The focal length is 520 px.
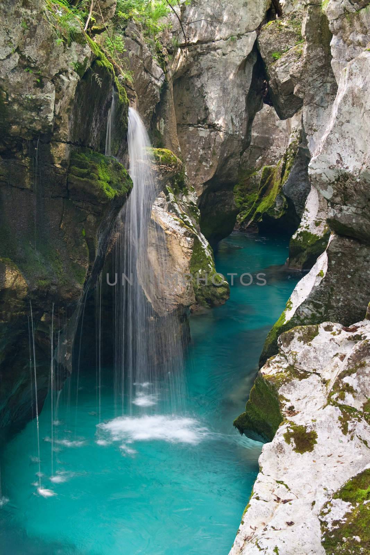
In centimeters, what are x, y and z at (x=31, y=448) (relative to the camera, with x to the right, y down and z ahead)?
(-219, 244, 739)

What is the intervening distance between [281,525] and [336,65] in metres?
6.18

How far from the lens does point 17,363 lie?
6.68 metres

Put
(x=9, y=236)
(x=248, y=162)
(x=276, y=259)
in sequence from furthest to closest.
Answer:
(x=248, y=162) → (x=276, y=259) → (x=9, y=236)

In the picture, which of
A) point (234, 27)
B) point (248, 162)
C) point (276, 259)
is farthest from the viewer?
point (248, 162)

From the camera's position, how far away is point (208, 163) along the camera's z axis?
50.6 feet

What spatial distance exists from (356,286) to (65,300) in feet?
11.8

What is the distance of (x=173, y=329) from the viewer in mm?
10570

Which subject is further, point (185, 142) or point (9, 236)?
point (185, 142)

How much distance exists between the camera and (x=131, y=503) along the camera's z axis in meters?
6.43

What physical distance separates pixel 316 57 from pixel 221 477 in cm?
923

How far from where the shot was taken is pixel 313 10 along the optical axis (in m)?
10.5

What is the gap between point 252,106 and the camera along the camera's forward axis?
53.4ft

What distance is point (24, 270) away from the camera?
6.02 meters

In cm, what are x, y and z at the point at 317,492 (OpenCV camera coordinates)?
(100, 162, 391)

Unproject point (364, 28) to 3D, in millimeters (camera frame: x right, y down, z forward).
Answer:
(2474, -3422, 7137)

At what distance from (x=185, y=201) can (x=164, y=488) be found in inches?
311

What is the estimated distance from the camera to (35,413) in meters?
8.02

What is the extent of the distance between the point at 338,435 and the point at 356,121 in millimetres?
3222

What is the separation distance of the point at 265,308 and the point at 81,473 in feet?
28.1

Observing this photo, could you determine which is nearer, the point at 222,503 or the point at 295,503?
the point at 295,503

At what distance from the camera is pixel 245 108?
608 inches
